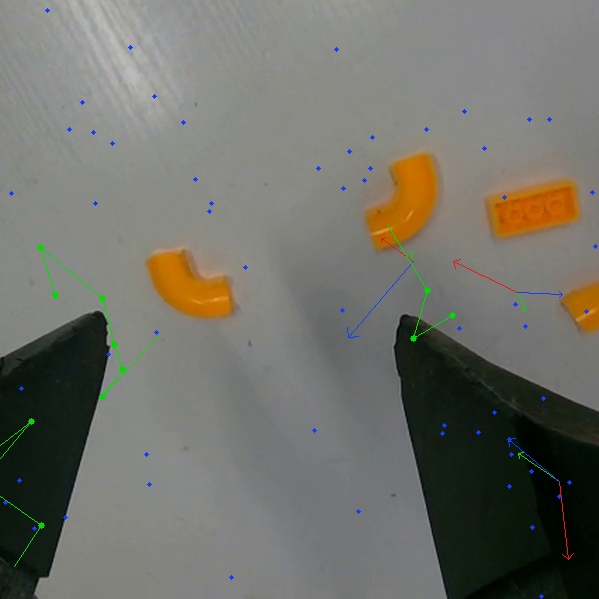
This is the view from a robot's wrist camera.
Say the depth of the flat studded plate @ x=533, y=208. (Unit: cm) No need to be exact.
22 cm

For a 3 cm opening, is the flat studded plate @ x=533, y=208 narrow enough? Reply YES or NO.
YES

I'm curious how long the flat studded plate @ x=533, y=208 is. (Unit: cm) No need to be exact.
3 cm

